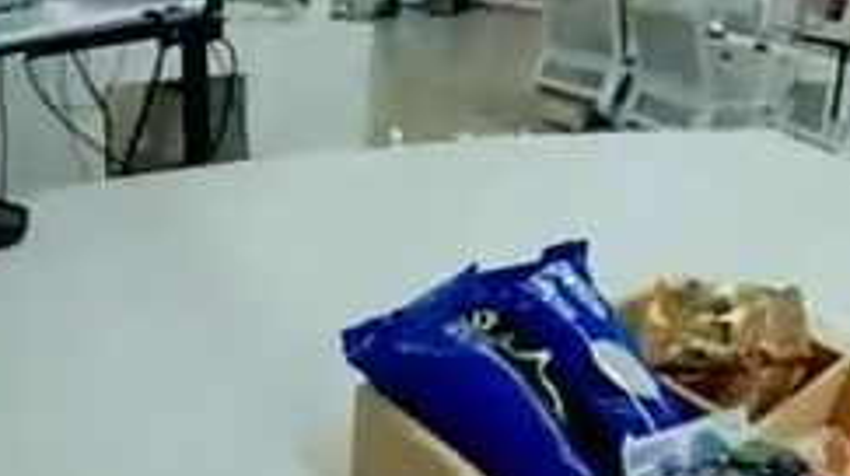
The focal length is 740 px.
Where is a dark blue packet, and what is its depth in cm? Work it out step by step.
Pixel: (445, 355)
Endpoints: (455, 446), (547, 355)
Size in the image = sqrt((547 - 455)**2 + (446 - 355)**2) = 129 px
Actual size ~ 4.3 cm
Depth = focal length * actual size / size in the image = 740 * 4.3 / 129 = 24.7 cm
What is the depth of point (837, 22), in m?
2.949
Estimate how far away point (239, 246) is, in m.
0.478
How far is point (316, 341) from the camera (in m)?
0.373
